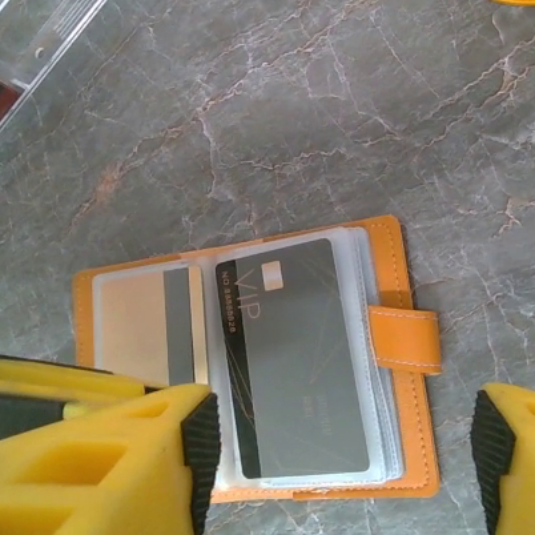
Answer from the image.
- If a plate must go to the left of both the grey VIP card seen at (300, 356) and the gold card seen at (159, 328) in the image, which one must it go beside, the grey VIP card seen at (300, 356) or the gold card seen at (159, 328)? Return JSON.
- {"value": "the gold card"}
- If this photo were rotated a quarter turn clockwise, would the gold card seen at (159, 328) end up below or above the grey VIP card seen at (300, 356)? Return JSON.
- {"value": "above"}
